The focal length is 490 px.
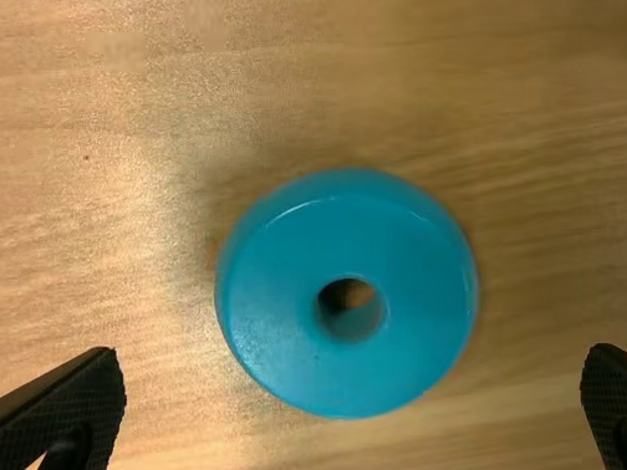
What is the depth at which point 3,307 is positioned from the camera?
0.450 ft

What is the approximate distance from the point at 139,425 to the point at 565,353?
0.124 meters

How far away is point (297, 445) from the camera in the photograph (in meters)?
0.148

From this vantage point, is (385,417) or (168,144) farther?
(385,417)

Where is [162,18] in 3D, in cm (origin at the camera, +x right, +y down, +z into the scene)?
(-3.5, -5.0, 11.2)

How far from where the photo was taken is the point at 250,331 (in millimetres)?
115

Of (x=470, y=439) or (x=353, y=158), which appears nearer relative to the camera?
(x=353, y=158)

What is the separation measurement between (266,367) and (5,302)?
2.97 inches

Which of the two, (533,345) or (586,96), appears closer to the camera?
(586,96)

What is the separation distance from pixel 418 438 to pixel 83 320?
10.1cm

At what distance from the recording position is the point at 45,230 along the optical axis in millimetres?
130

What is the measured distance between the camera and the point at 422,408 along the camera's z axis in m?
0.142

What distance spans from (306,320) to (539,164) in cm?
6.9

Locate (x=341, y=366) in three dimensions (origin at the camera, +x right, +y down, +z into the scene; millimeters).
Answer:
(7, 31, 116)

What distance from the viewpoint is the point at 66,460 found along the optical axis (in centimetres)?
7.0

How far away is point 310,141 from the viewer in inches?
4.70

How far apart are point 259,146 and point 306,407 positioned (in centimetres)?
6.5

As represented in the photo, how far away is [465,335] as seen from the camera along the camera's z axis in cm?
11.3

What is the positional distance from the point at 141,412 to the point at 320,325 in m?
0.067

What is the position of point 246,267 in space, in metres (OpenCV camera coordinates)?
(-0.015, 0.007, 0.110)

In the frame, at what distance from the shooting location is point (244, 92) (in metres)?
0.116
